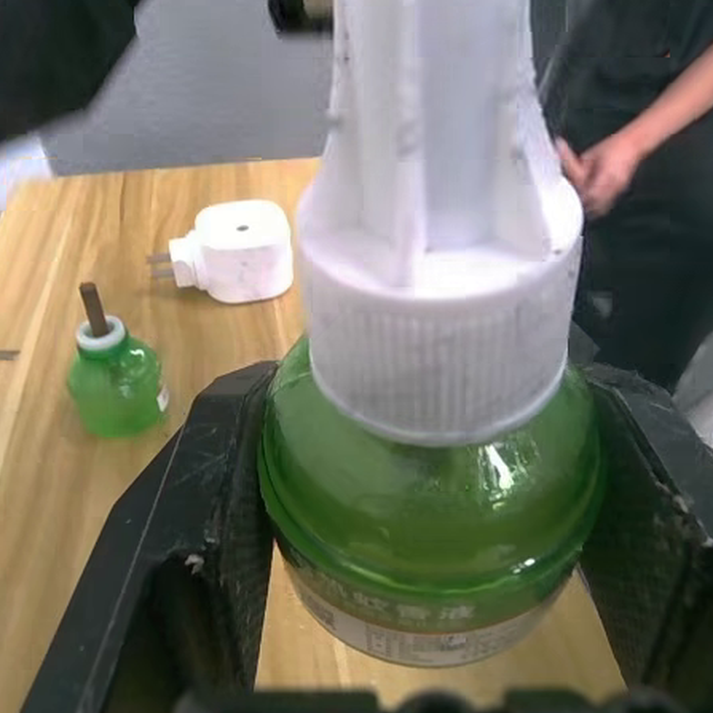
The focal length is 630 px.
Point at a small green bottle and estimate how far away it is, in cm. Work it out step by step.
Pixel: (114, 382)
Edges: (68, 377), (144, 344)
Span in pixels = √((144 − 68)² + (377 − 344)²) = 83 px
Actual span ≈ 3.5 cm
Depth = focal length × actual span ÷ span in pixels = 630 × 3.5 ÷ 83 = 26.6 cm
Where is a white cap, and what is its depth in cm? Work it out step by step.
Pixel: (439, 219)
Edges: (302, 200), (578, 200)
Span in pixels = 578 − 302 = 276 px
Actual span ≈ 2.6 cm
Depth = focal length × actual span ÷ span in pixels = 630 × 2.6 ÷ 276 = 5.9 cm
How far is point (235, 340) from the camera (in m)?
0.34
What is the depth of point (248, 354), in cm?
32.6
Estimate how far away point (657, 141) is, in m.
0.89
